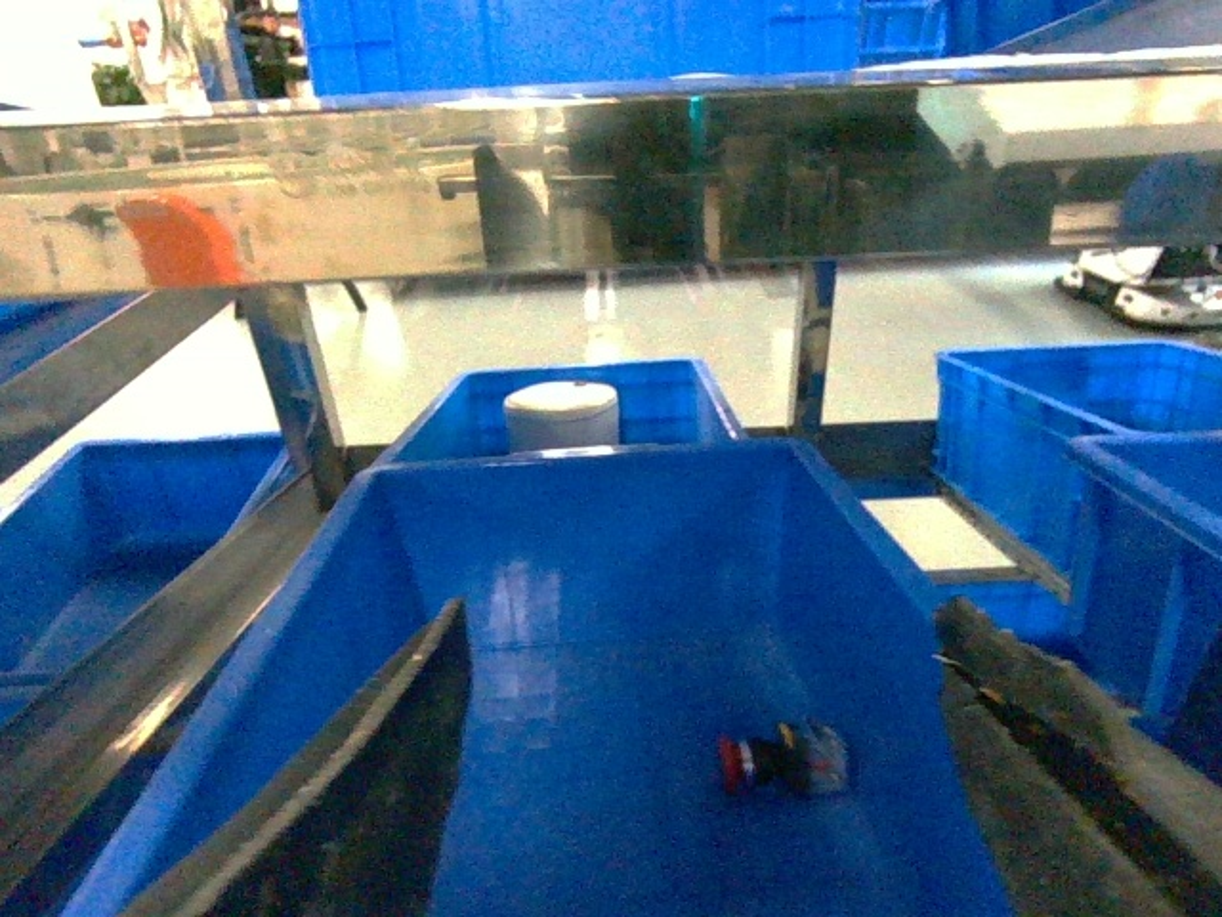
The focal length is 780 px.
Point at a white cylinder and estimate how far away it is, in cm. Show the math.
Pixel: (562, 413)
Edge pixels: (507, 419), (619, 410)
Apparent size = √((619 − 507)² + (419 − 410)²) = 112 px
Real size ≈ 13.8 cm
Distance from the camera = focal length × real size ÷ apparent size = 780 × 13.8 ÷ 112 = 96.1 cm
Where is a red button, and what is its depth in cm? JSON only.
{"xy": [783, 759], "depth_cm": 50.3}
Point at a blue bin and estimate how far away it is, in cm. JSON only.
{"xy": [573, 574], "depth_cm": 64.8}
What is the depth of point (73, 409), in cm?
63.2
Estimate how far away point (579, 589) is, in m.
0.652
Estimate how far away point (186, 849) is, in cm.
28.9
